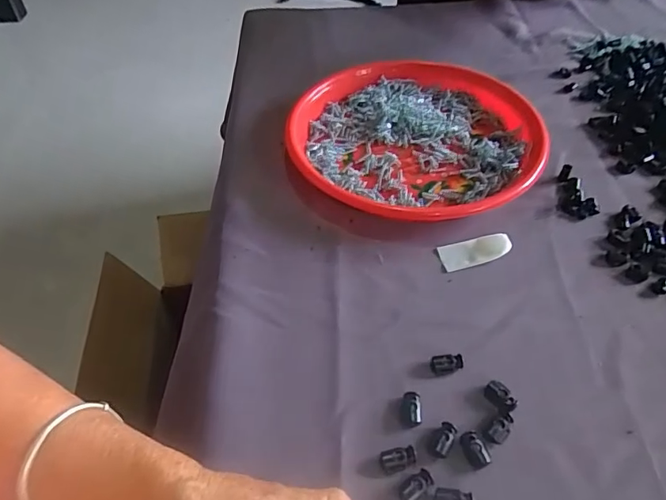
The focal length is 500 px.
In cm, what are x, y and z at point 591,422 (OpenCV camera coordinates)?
(16.1, 10.7, 31.0)

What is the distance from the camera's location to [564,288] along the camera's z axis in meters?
0.374

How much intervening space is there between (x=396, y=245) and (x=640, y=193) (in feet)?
0.742

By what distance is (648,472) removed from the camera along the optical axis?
291 millimetres

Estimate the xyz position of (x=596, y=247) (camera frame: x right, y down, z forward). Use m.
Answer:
(0.213, -0.002, 0.402)

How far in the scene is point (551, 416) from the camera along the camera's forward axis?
31.3cm

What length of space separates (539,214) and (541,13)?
376 mm

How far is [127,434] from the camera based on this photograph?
0.234m

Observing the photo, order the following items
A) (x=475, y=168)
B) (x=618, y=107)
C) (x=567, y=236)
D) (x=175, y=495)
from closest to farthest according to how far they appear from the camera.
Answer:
(x=175, y=495), (x=567, y=236), (x=475, y=168), (x=618, y=107)

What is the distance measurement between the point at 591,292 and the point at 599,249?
0.147 ft

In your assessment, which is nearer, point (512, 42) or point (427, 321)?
point (427, 321)

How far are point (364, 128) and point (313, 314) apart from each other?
21.8 centimetres

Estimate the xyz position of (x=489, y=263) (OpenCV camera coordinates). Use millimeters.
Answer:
(123, 10, 392)

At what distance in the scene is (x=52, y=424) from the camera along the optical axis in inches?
9.18

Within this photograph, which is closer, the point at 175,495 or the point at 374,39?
the point at 175,495

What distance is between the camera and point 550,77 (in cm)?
56.0

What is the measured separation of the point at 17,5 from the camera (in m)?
1.733

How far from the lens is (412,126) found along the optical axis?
1.617 ft

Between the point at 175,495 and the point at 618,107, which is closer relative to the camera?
the point at 175,495

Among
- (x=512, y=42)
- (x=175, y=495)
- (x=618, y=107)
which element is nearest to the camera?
(x=175, y=495)

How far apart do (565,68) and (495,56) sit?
79 millimetres

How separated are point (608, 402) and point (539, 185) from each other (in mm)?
202

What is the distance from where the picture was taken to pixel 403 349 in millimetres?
347
